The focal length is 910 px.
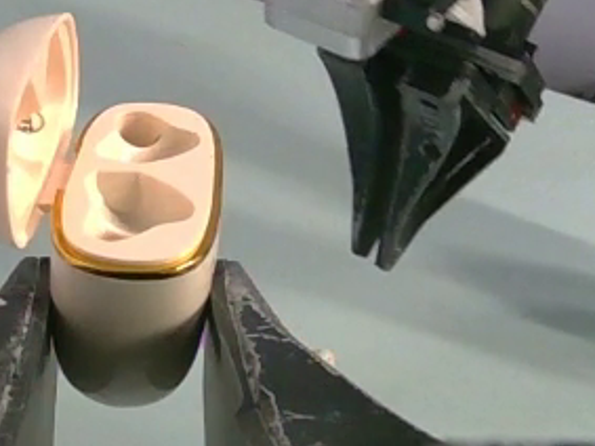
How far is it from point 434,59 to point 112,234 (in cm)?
23.5

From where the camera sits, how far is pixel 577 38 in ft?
2.87

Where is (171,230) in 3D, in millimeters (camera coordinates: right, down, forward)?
(-17, 1, 118)

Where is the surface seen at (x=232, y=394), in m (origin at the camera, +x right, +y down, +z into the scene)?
(-0.007, 0.018, 0.097)

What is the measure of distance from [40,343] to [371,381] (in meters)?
0.47

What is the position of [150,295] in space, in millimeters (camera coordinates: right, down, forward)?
(-19, 9, 115)

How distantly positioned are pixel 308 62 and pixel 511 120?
40.4 centimetres

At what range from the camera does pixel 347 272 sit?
621 millimetres

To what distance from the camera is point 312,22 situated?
298 mm

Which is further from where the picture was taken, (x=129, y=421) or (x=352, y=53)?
(x=129, y=421)

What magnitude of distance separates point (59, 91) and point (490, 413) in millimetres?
485

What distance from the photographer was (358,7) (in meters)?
0.28

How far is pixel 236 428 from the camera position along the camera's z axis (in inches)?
3.65

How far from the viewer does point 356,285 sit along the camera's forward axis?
614mm

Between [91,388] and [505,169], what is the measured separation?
0.66m

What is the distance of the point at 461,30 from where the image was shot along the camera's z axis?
332 mm

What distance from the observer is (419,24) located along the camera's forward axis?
290 millimetres

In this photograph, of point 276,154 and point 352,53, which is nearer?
point 352,53

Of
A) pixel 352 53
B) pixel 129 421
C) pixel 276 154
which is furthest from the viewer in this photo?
pixel 276 154

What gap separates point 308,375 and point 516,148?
70.2 centimetres

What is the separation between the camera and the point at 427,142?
14.27 inches

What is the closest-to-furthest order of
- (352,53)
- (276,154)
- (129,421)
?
(352,53) < (129,421) < (276,154)
